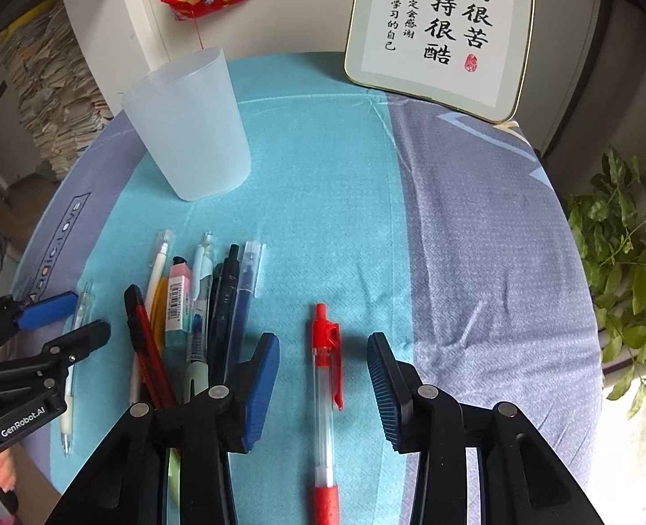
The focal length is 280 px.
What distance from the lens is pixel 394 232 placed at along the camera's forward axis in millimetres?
164

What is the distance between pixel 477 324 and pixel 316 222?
114mm

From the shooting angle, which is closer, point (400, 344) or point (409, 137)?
point (400, 344)

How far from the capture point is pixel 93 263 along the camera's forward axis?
0.170 meters

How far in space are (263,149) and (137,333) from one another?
169 mm

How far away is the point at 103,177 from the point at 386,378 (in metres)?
0.337

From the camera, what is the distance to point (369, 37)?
0.222m

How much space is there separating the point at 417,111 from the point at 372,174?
0.359 feet

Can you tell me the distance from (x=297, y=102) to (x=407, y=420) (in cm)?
28.4

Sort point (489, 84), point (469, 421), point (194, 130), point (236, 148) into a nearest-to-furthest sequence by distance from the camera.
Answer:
point (469, 421) → point (194, 130) → point (236, 148) → point (489, 84)

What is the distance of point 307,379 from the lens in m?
0.125

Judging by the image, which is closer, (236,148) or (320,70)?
(236,148)

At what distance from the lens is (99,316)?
0.481 ft

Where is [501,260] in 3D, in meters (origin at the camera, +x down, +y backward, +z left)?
(-0.002, -0.149, -0.114)

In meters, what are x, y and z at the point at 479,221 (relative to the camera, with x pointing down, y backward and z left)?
(-0.029, -0.165, -0.106)

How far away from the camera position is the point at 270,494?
0.315 ft

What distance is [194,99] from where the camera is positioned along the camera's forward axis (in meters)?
0.122

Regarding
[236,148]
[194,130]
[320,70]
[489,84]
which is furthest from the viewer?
[320,70]

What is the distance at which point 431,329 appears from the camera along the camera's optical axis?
0.132m

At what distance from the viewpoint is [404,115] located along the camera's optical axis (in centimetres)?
22.7

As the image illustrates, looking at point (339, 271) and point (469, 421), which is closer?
point (469, 421)

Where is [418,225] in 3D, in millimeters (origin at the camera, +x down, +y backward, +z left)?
(-23, -165, -60)
